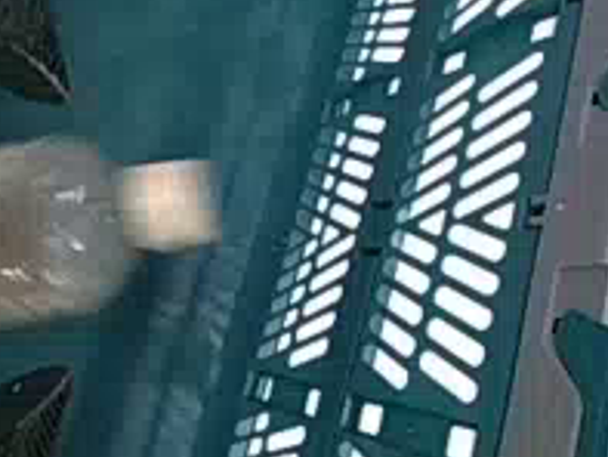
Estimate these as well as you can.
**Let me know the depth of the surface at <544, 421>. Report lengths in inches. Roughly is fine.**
Its depth is about 8 in.

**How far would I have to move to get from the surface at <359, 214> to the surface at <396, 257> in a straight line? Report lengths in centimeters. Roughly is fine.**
It's about 5 cm.

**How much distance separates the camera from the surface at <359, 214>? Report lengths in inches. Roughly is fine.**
The camera is 14 in from the surface at <359, 214>.

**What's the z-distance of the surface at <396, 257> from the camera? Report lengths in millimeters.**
Around 305 mm.

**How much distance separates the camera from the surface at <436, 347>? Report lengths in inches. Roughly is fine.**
I'd say 10 in.

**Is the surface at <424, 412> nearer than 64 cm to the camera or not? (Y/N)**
Y

